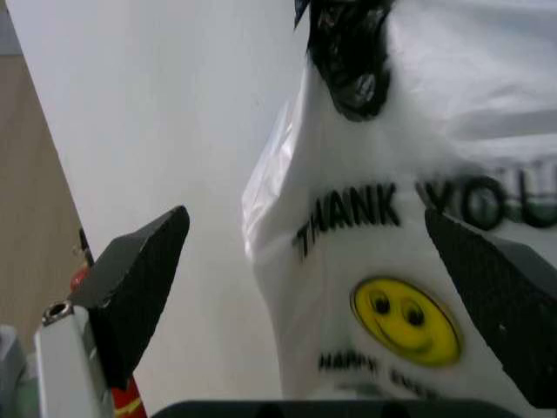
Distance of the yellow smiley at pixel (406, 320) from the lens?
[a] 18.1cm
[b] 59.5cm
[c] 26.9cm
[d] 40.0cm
[c]
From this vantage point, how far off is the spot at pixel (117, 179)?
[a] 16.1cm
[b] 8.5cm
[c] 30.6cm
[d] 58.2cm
[d]
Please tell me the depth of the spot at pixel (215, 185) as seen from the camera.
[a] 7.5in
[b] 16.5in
[b]
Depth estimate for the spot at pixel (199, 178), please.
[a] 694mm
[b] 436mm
[b]
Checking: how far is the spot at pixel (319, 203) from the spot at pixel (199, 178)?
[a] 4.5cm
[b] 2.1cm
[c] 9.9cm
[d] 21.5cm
[d]
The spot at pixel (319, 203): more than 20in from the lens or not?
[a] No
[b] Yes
[a]
